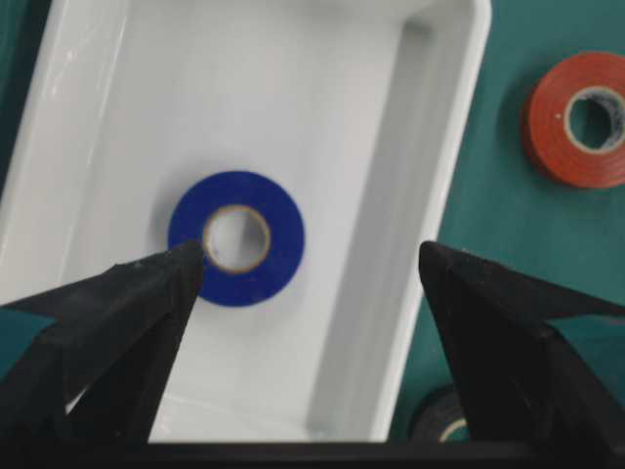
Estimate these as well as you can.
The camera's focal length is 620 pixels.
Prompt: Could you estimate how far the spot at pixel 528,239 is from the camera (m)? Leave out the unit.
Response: 0.358

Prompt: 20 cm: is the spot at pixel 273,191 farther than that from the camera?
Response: Yes.

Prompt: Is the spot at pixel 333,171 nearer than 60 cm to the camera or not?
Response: Yes.

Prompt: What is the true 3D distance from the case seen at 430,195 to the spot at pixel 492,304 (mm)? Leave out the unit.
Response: 209

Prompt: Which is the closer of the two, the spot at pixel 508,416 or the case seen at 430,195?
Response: spot at pixel 508,416

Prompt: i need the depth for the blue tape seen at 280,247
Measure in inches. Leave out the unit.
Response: 13.3

